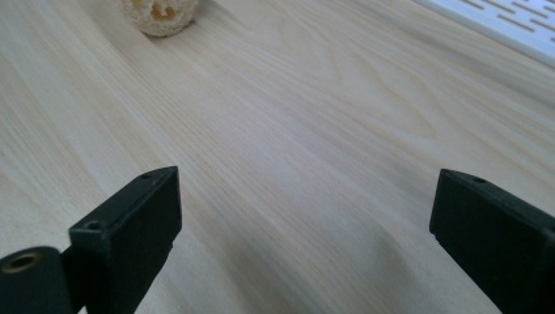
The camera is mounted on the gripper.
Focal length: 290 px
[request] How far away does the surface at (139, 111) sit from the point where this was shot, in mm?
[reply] 157 mm.
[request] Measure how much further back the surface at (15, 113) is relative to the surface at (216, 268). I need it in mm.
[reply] 44 mm.
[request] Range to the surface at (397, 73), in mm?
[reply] 161 mm.
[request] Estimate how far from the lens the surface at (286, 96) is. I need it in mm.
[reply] 157 mm.
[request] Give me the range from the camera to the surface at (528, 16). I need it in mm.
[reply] 175 mm.
